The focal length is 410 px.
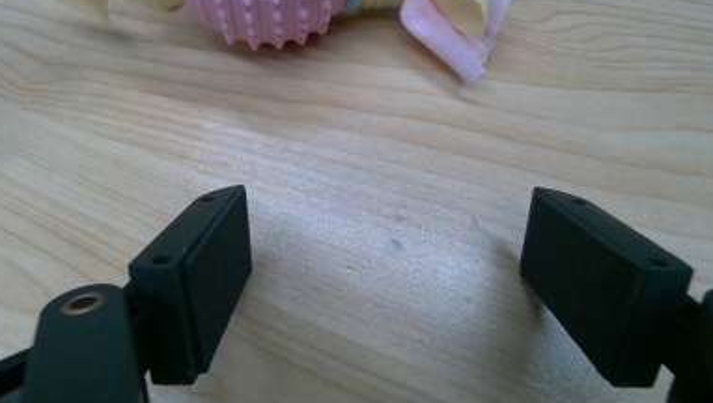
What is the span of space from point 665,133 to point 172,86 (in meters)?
0.158

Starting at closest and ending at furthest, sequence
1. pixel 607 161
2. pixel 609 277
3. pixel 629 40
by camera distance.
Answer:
pixel 609 277, pixel 607 161, pixel 629 40

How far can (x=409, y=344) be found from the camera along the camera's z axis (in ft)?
0.314

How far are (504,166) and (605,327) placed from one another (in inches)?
2.35

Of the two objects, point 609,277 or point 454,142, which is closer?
point 609,277

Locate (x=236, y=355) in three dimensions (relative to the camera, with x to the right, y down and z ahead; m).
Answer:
(-0.028, 0.036, 0.094)

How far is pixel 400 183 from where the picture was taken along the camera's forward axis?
0.381ft

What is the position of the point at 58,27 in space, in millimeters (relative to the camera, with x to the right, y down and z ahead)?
(-109, -64, 146)

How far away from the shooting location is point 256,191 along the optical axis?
0.114 metres

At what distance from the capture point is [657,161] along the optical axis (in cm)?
12.1

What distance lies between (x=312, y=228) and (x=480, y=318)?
48mm

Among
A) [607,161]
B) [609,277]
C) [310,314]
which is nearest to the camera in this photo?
[609,277]

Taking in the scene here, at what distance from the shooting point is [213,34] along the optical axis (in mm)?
144

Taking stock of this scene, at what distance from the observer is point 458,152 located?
12.2 cm

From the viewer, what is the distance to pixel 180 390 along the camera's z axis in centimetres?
9.0

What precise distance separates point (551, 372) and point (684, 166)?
0.077 meters

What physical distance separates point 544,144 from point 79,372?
123 millimetres

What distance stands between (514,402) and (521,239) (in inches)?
1.58

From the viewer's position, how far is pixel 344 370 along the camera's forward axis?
0.304 feet

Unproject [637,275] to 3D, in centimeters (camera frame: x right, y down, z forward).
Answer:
(4.3, 1.1, 6.2)

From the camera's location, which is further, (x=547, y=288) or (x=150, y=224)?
(x=150, y=224)

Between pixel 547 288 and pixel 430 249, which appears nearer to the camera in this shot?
pixel 547 288

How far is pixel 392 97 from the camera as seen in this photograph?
0.430 feet
